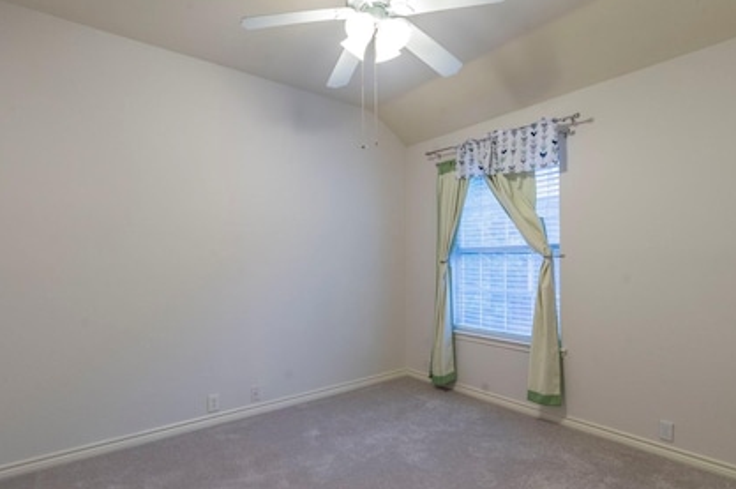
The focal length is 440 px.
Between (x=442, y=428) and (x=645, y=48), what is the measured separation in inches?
109

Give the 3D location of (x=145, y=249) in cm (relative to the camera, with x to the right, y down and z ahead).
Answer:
(-145, 5, 299)

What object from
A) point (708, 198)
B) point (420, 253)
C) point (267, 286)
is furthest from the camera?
point (420, 253)

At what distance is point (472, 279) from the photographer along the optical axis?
390cm

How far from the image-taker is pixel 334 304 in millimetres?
3898

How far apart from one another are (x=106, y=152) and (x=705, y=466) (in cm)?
402

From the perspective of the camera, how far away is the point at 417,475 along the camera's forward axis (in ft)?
7.80

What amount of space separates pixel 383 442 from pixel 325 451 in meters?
0.39

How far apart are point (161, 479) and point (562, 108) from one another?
3.50 m

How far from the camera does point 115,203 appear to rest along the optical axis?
2.89 meters

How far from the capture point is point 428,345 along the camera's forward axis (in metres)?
4.20

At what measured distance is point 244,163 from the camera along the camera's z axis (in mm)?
3432

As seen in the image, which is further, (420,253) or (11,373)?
(420,253)

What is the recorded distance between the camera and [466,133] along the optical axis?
12.8 ft

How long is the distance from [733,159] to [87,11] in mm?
3724

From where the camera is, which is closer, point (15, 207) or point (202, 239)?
point (15, 207)

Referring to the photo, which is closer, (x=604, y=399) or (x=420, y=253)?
(x=604, y=399)

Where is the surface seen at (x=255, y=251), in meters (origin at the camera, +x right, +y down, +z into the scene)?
(-0.86, 0.07, 3.46)

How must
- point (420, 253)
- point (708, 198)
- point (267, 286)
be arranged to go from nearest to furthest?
point (708, 198) → point (267, 286) → point (420, 253)

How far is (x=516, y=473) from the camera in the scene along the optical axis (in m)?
2.36

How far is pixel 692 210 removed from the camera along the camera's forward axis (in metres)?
2.50

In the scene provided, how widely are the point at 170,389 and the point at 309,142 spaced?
217 cm

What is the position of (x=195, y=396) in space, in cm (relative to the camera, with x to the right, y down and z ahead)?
(-121, 108, 311)
